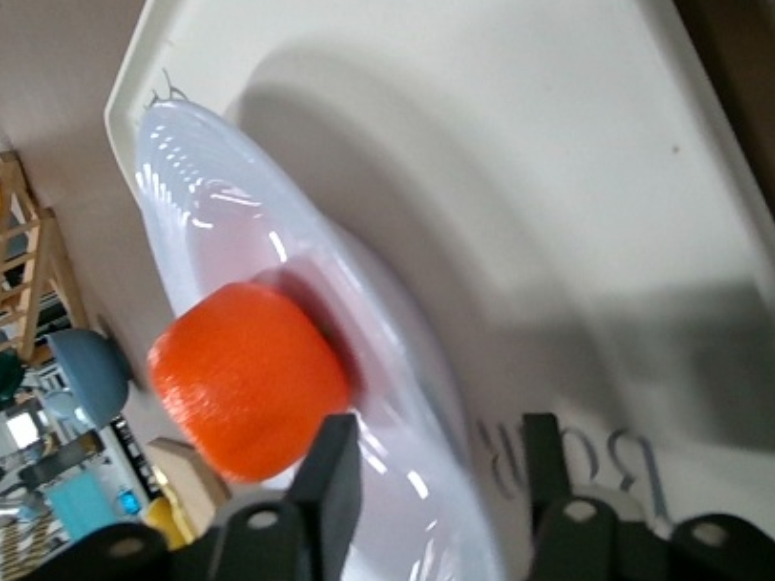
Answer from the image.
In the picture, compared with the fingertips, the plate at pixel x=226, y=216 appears higher.
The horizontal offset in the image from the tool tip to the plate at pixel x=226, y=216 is 75 mm left.
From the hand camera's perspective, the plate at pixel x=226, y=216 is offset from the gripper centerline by 38 mm up.
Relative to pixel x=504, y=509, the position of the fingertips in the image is higher.
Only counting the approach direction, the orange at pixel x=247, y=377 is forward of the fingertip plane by 56 mm.
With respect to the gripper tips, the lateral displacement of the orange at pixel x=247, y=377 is 60 mm left.
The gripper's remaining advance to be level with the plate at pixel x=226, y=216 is 87 mm.
